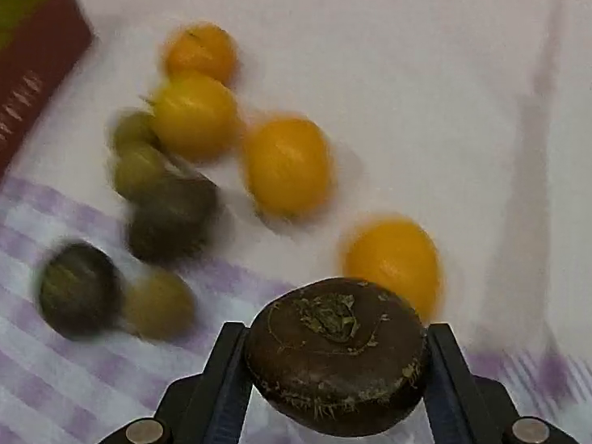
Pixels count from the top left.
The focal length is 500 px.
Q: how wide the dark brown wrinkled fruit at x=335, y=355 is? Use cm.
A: ~3.9 cm
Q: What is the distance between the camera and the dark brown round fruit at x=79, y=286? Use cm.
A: ~16.6 cm
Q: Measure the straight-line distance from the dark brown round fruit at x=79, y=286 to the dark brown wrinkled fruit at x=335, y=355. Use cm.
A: ~11.6 cm
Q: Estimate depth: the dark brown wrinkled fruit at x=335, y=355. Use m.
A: ~0.098 m
